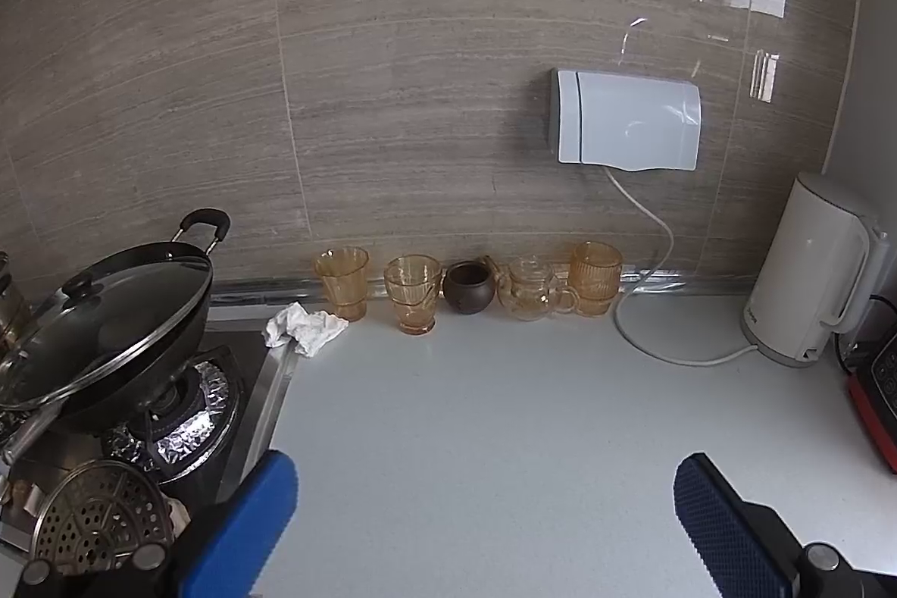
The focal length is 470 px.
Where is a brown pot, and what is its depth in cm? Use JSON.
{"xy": [469, 288], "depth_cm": 62.2}
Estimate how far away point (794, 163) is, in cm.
57.1
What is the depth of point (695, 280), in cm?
70.2
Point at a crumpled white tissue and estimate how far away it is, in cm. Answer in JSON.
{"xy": [306, 328], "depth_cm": 58.9}
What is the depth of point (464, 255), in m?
0.67
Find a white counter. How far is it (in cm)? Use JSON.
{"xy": [494, 485], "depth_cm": 45.1}
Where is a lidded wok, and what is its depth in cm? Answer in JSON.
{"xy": [107, 333], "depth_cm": 39.8}
